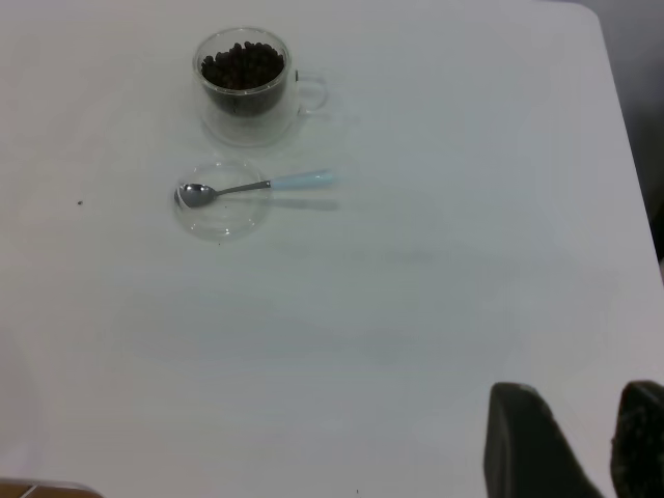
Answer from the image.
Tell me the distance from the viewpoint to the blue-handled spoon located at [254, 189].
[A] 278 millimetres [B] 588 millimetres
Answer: B
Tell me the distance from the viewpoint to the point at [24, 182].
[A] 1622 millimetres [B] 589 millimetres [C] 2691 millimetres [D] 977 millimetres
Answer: B
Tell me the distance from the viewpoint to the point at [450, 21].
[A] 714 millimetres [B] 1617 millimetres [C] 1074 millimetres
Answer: A
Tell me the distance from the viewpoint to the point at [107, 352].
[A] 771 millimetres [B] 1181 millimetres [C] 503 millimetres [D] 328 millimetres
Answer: C
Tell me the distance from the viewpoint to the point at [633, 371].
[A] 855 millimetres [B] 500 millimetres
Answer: B
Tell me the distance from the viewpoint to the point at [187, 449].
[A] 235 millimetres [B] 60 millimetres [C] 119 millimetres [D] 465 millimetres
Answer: D
